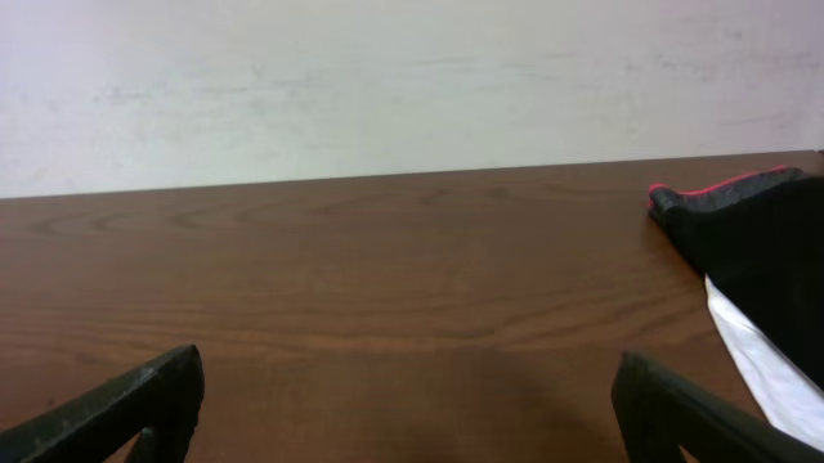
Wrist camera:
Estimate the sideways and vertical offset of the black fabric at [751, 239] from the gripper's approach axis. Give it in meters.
Move 0.312 m right and 0.094 m down.
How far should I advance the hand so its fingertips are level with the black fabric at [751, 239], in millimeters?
271 mm along the approach axis.
